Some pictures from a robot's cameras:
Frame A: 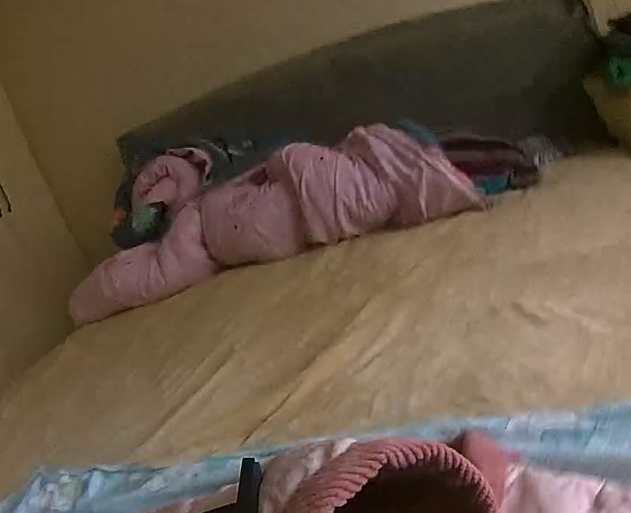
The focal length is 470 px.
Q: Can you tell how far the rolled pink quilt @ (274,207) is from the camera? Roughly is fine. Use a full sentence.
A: The rolled pink quilt @ (274,207) lies at roughly 1.3 meters from the camera.
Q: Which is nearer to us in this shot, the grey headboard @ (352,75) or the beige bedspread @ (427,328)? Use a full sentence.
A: From the camera's viewpoint, the closer of the grey headboard @ (352,75) and the beige bedspread @ (427,328) is the beige bedspread.
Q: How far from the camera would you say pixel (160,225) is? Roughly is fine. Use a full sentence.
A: Relative to the camera, pixel (160,225) sits at a depth of 1.5 meters.
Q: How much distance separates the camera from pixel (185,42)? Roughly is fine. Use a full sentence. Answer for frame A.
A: The camera is separated from pixel (185,42) by 2.0 meters.
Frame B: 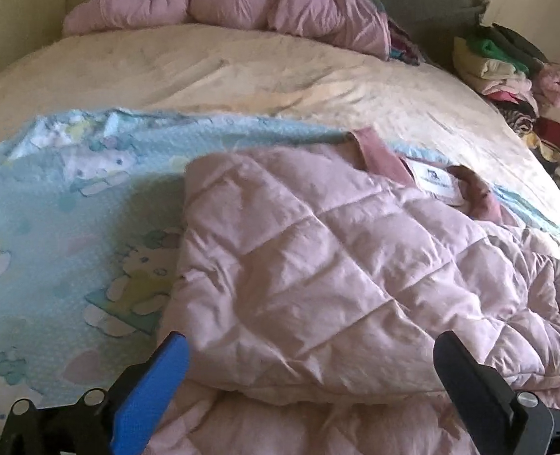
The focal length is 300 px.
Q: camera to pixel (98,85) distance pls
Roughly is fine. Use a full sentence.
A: From the lens, pixel (98,85) is about 0.5 meters away.
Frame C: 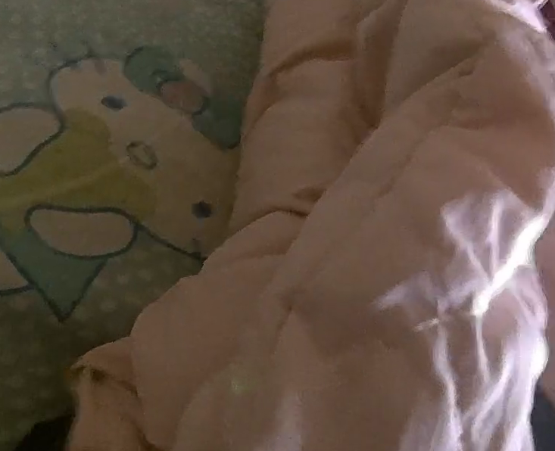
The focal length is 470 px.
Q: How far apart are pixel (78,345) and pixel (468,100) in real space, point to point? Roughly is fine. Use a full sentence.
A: The distance of pixel (78,345) from pixel (468,100) is about 0.1 meters.
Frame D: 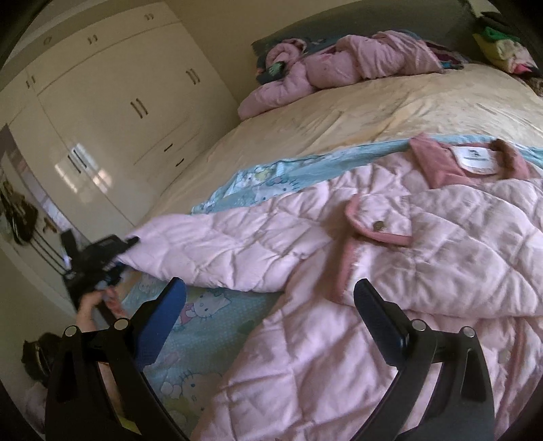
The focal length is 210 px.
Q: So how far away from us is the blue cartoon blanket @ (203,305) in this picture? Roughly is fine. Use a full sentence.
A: The camera depth at the blue cartoon blanket @ (203,305) is 0.3 meters.
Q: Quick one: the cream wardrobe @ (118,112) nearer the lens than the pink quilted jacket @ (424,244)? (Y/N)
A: N
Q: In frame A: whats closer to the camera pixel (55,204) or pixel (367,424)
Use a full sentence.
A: Checking pixel (55,204) against pixel (367,424), the one with less depth is pixel (367,424).
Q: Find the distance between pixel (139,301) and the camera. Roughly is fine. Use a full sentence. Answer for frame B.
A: From the look of it, pixel (139,301) is 0.2 meters from the camera.
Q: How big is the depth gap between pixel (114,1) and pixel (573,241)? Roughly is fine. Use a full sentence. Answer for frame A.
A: The depth of pixel (114,1) minus the depth of pixel (573,241) comes out to 1.2 meters.
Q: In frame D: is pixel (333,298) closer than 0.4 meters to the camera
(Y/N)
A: Y
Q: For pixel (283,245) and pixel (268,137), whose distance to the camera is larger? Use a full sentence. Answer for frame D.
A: Of pixel (283,245) and pixel (268,137), the one sitting further away is pixel (268,137).
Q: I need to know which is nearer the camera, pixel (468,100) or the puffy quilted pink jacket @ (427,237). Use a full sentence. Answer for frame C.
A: Between pixel (468,100) and the puffy quilted pink jacket @ (427,237), the one closer to the camera is the puffy quilted pink jacket @ (427,237).
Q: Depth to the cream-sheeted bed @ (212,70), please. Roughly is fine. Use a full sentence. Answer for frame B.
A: From the look of it, the cream-sheeted bed @ (212,70) is 0.6 meters from the camera.
